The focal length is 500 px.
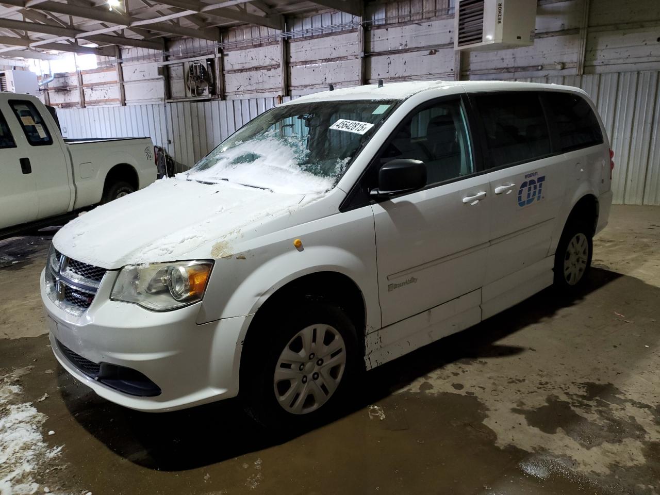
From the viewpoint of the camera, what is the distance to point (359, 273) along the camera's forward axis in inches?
101

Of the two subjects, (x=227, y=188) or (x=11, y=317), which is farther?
(x=11, y=317)

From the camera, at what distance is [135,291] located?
220 cm

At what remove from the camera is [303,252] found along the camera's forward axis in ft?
7.76

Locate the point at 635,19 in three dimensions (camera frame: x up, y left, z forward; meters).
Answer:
(3.31, -4.44, 7.31)

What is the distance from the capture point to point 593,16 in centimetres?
760

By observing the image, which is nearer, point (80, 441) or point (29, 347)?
point (80, 441)

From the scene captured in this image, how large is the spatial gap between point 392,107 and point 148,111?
1230cm

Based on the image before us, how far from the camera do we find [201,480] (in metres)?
2.27

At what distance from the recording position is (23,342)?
3.82 meters

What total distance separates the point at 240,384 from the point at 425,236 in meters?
1.27

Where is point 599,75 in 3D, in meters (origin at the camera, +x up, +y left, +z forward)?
(2.63, -4.13, 7.71)

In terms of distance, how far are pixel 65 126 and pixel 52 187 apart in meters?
12.0

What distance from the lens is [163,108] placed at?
13.2 meters

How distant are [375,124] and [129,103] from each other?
13.7 meters

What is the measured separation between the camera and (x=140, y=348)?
6.94ft

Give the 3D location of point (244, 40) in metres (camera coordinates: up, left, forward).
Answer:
(4.75, 1.97, 11.58)

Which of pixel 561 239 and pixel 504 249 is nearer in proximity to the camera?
pixel 504 249

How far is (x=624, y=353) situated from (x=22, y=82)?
1598 cm

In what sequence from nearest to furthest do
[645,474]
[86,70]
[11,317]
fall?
[645,474] → [11,317] → [86,70]

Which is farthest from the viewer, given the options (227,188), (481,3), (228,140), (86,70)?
(86,70)

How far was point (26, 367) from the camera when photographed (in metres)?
3.42

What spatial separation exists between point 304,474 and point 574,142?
316cm
